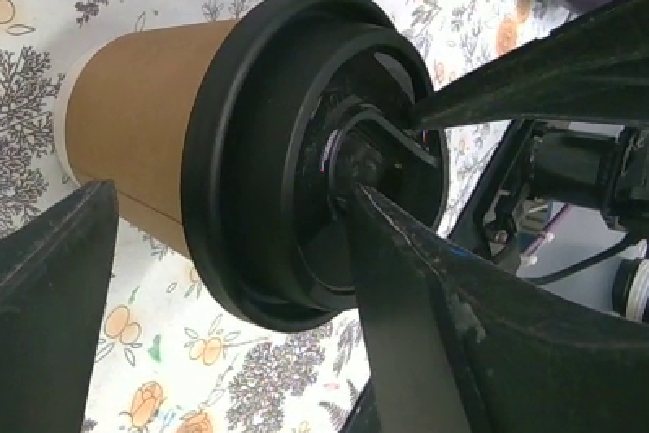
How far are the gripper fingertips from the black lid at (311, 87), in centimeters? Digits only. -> 3.4
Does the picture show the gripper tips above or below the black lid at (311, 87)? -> below
